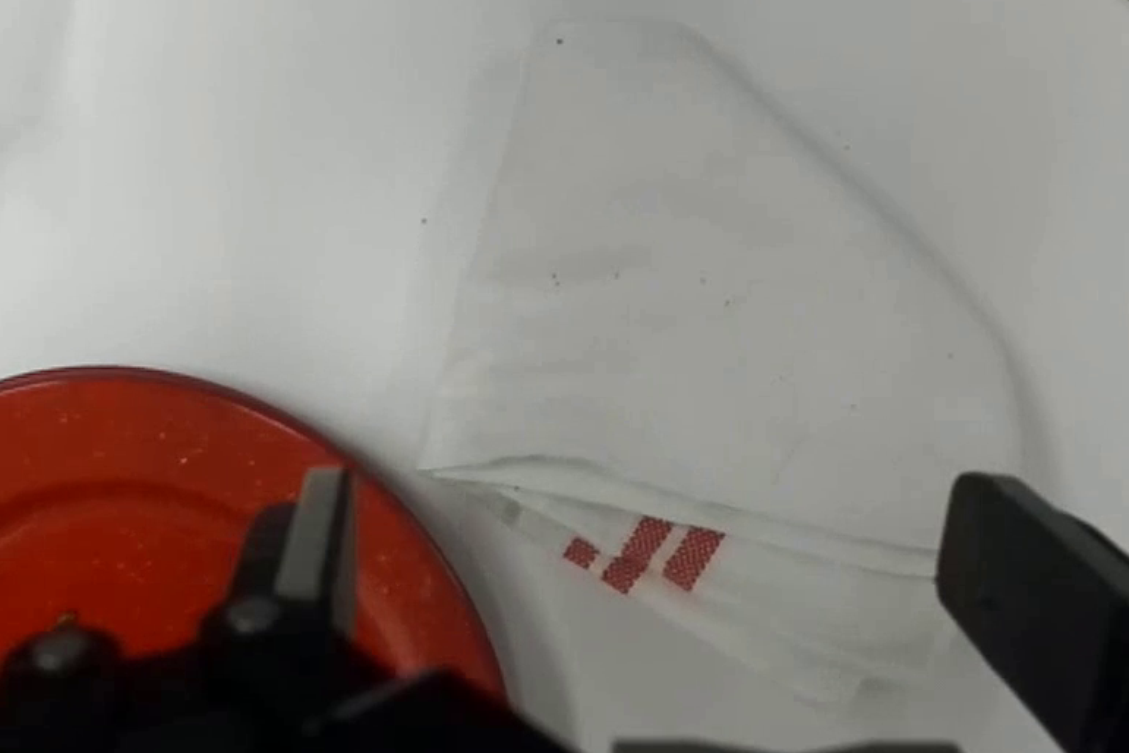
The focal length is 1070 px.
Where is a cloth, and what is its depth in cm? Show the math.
Location: (734, 283)
Edge pixels: (599, 573), (847, 172)
Size in the image = sqrt((847 - 599)^2 + (573 - 172)^2) = 471 px
Actual size: about 15.3 cm
Depth = focal length * actual size / size in the image = 1070 * 15.3 / 471 = 34.8 cm
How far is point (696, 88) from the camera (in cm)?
34.3
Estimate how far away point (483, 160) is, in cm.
35.4
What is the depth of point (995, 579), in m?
0.147
